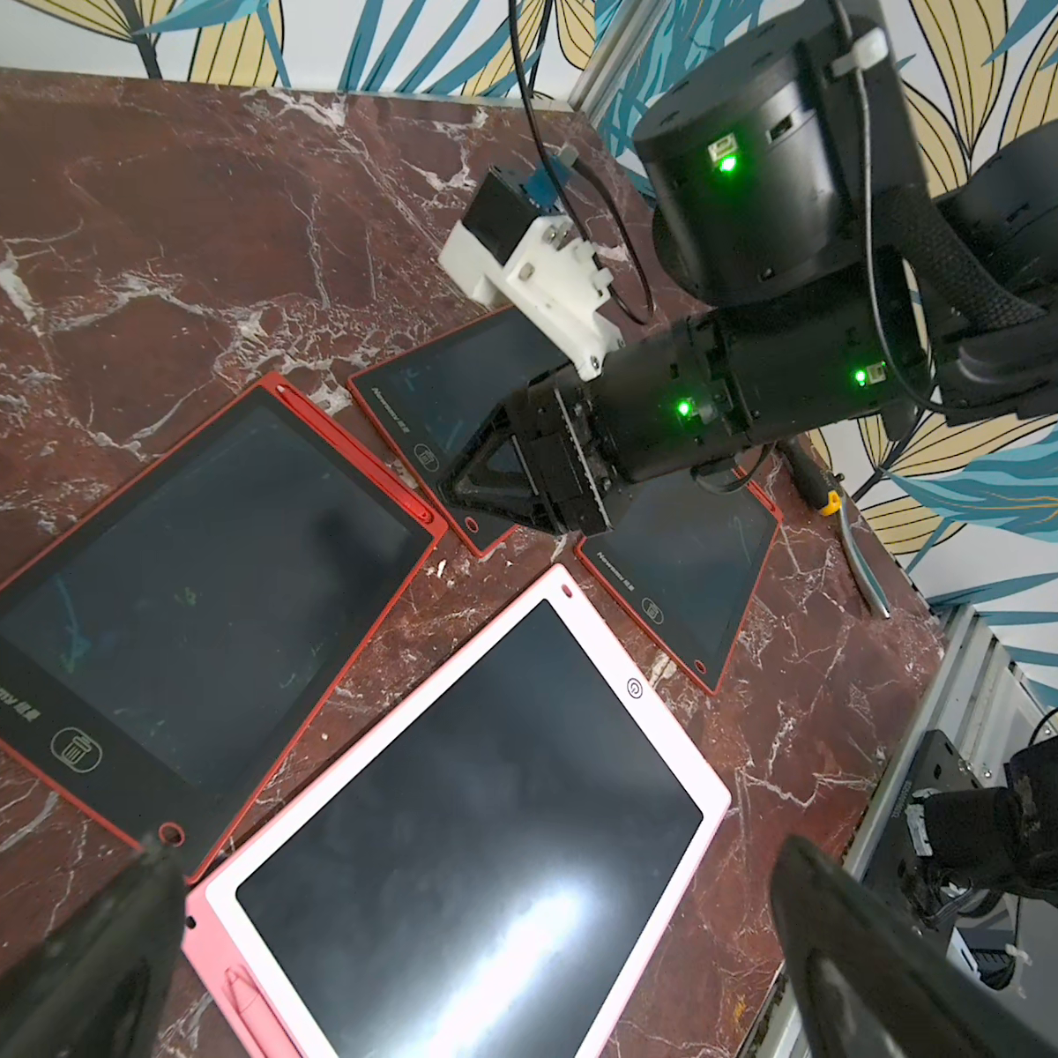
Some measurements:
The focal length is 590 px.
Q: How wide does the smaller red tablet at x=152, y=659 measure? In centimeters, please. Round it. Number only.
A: 14
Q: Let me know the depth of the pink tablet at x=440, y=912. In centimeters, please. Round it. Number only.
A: 29
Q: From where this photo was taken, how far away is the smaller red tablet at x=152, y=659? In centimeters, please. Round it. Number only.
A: 28
